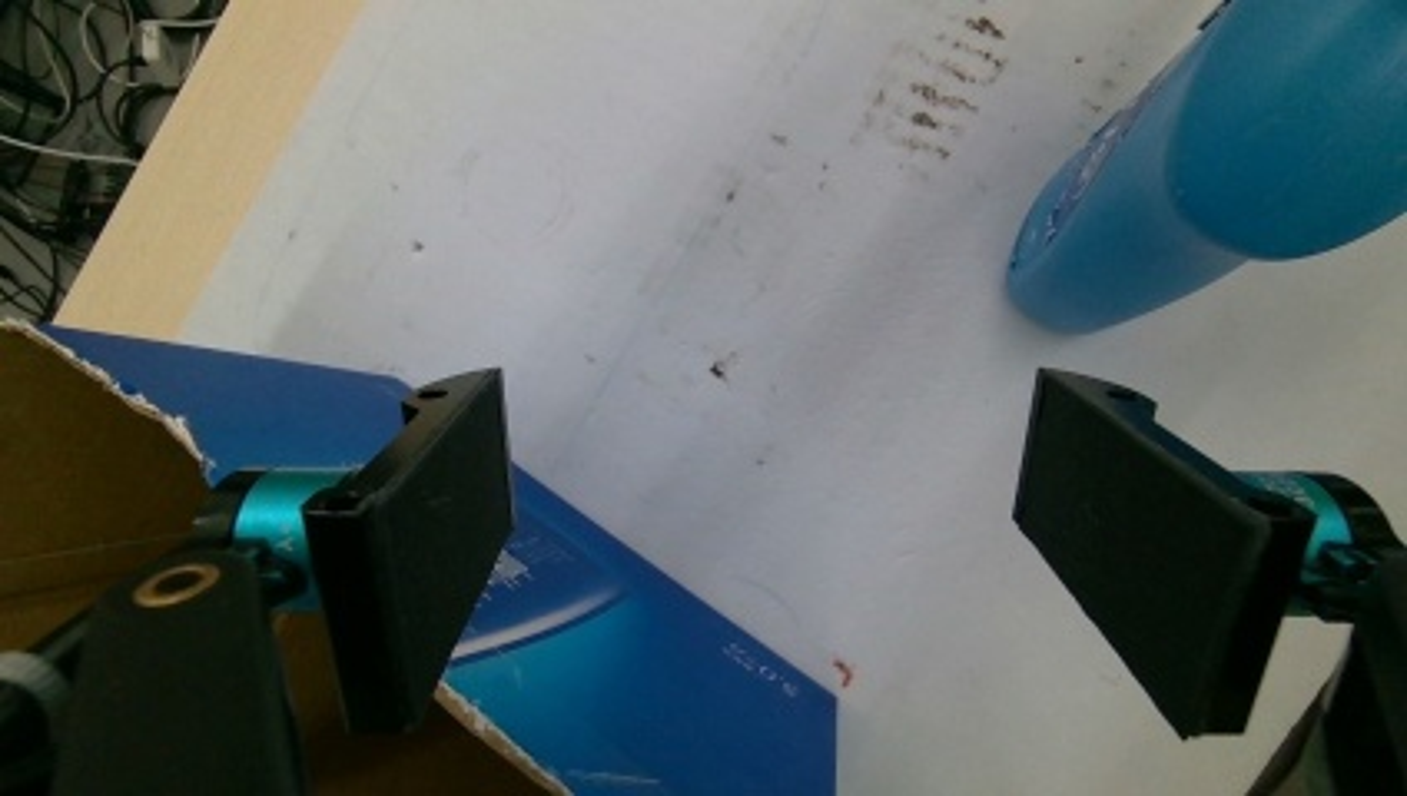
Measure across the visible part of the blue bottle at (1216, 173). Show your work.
True size ≈ 4.5 cm
Opposite edges: (1177, 60), (1246, 257)
Size in pixels = √((1246 - 1177)² + (257 - 60)²) = 209 px
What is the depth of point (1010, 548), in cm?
28.7
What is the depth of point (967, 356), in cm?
29.3
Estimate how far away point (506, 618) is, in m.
0.195
